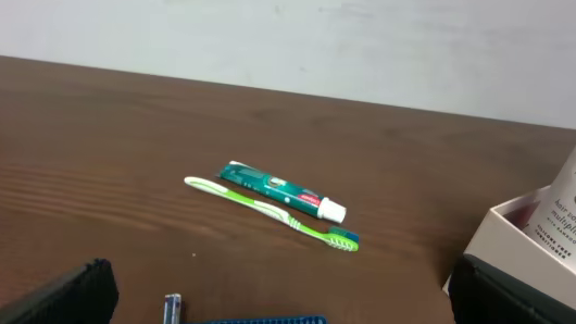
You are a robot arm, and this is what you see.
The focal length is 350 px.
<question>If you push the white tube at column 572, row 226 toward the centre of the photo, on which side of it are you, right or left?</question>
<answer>right</answer>
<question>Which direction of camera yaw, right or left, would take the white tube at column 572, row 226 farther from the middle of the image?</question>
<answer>left</answer>
